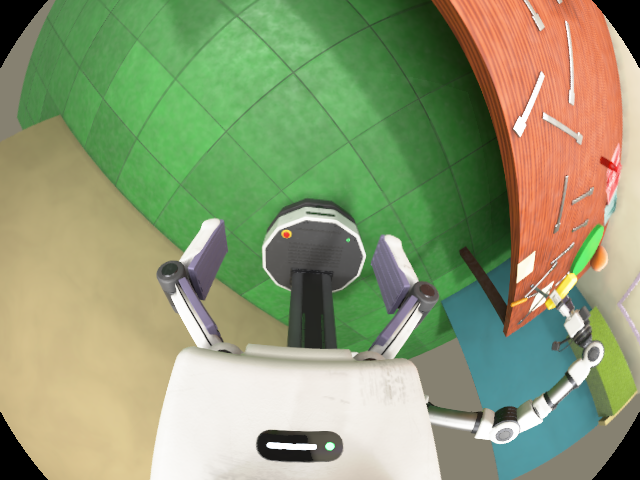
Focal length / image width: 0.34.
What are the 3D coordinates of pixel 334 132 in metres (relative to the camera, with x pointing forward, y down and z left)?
(0.999, -0.536, -0.072)

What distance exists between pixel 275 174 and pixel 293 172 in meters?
0.10

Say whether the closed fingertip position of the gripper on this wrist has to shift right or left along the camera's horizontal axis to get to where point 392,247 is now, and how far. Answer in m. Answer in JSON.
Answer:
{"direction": "right", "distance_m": 0.054}

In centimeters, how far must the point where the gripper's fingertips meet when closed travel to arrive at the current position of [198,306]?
7.6

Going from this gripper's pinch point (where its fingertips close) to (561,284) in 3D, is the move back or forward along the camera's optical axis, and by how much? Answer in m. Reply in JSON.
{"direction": "forward", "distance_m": 0.182}

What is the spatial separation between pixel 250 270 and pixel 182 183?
77.7 cm

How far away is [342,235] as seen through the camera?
106.4cm

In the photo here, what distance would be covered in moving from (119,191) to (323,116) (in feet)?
4.88

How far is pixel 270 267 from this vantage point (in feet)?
3.85

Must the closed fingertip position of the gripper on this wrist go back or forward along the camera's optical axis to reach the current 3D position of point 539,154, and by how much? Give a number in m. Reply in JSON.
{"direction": "forward", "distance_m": 0.167}

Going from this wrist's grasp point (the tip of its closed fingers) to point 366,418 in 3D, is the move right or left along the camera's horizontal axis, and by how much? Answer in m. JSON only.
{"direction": "right", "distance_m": 0.023}

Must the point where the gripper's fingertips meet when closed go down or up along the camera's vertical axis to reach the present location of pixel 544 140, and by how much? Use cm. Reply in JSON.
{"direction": "up", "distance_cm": 23.7}

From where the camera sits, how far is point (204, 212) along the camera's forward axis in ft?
4.06

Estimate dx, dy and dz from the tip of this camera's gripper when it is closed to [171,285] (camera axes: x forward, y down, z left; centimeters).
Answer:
(-5.6, 1.9, 5.4)

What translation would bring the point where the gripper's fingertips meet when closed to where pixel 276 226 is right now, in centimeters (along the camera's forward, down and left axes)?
(91.0, -6.7, 19.9)

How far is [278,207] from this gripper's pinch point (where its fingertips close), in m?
1.15

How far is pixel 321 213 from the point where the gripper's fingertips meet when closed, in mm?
916

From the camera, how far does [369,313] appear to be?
1.91 metres

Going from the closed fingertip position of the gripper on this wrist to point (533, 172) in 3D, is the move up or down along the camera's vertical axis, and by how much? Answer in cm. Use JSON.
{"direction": "up", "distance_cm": 16.6}

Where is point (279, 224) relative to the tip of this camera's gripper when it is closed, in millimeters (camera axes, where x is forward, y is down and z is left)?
(904, -76, 184)
